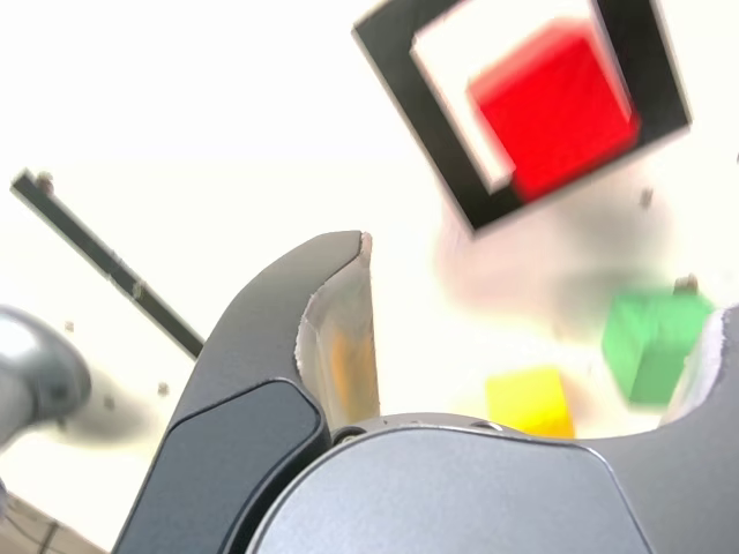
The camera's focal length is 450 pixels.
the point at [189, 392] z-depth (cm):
7.4
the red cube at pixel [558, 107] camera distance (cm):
14.5
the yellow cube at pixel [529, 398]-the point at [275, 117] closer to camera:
point at [275, 117]
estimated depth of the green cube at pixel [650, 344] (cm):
19.1
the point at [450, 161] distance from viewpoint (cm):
19.8
